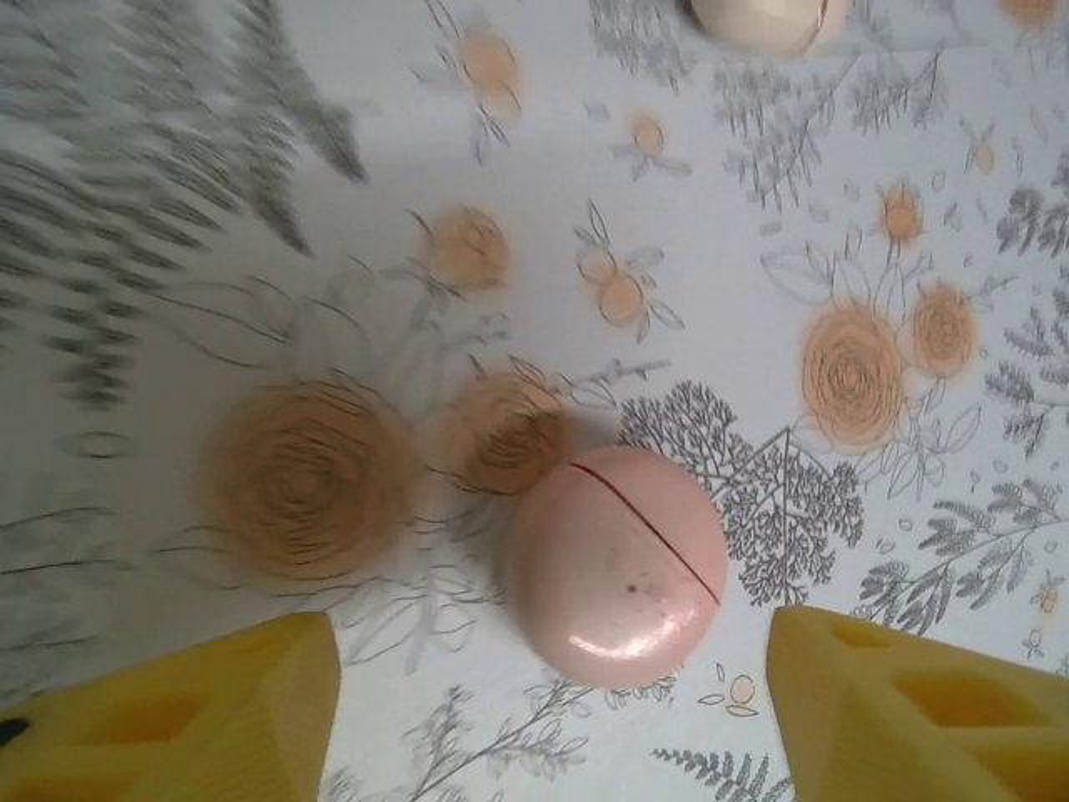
The true width of the pink case located at x=615, y=565 is 4.5 cm.
Straight-line distance, the floral table located at x=936, y=201 to the pink case located at x=615, y=565: 16.7 cm.
